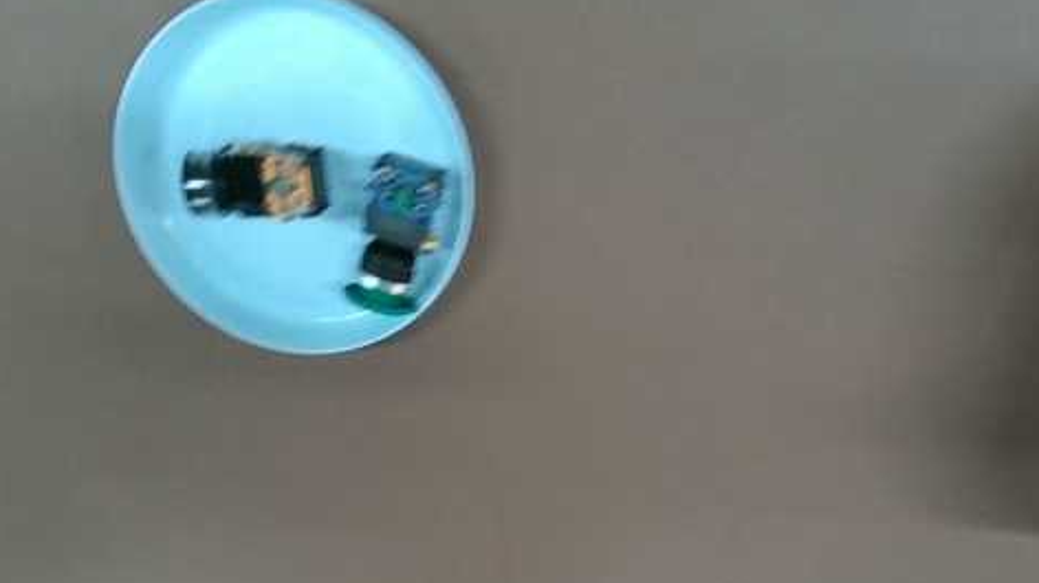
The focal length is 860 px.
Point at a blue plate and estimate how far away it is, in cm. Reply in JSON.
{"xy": [280, 64], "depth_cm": 42.7}
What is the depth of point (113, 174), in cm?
45.9
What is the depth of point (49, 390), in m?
0.518
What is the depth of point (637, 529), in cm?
52.9
